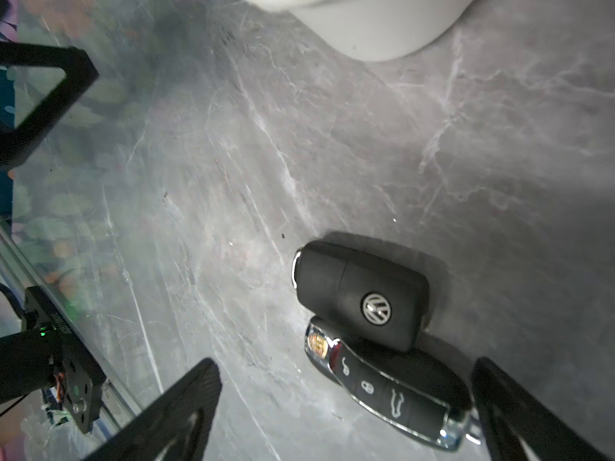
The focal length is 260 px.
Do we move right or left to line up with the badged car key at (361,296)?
Hmm, right.
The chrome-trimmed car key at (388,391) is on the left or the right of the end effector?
Right, I think.
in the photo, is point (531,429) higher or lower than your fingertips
In the photo, point (531,429) appears lower than the fingertips.
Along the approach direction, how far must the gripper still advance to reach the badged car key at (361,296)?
Looks like 2.3 centimeters.
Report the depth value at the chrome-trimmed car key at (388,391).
10.2 centimeters from the camera.
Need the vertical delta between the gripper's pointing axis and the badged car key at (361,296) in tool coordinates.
1.3 centimeters up in the tool frame.
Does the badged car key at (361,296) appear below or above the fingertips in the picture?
The badged car key at (361,296) appears above the fingertips in the picture.
